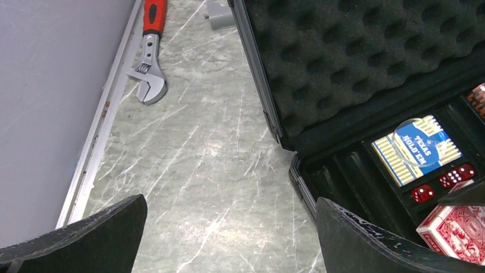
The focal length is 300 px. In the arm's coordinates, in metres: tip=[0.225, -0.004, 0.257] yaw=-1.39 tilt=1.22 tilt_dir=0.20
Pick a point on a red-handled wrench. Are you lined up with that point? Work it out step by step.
Red-handled wrench: pixel (146, 73)
Spot straight below the gripper: (245, 244)
Offset right in the image ≈ -0.156 m
Offset up in the image ≈ 0.258 m
Image right, in the arm's axes = (cos(yaw), sin(yaw)) = (cos(-1.39), sin(-1.39)) = (0.180, -0.984)
Image up, in the arm's axes = (-sin(yaw), cos(yaw)) = (0.984, 0.180)
Move = offset right × image right + offset up × image up = -0.156 × (0.180, -0.984) + 0.258 × (0.984, 0.180) = (0.226, 0.200) m
New position = tip + move = (0.225, -0.004) + (0.226, 0.200) = (0.451, 0.196) m
Distance to move = √(0.226² + 0.200²) = 0.302 m
Lined up (within 0.02 m)? 0.302 ≥ 0.02, so no
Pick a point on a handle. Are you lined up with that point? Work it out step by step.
Handle: pixel (151, 21)
Spot straight below the gripper: (245, 244)
Offset right in the image ≈ -0.154 m
Offset up in the image ≈ 0.350 m
Image right, in the arm's axes = (cos(yaw), sin(yaw)) = (cos(-1.39), sin(-1.39)) = (0.180, -0.984)
Image up, in the arm's axes = (-sin(yaw), cos(yaw)) = (0.984, 0.180)
Move = offset right × image right + offset up × image up = -0.154 × (0.180, -0.984) + 0.350 × (0.984, 0.180) = (0.317, 0.215) m
New position = tip + move = (0.225, -0.004) + (0.317, 0.215) = (0.542, 0.211) m
Distance to move = √(0.317² + 0.215²) = 0.383 m
Lined up (within 0.02 m)? 0.383 ≥ 0.02, so no
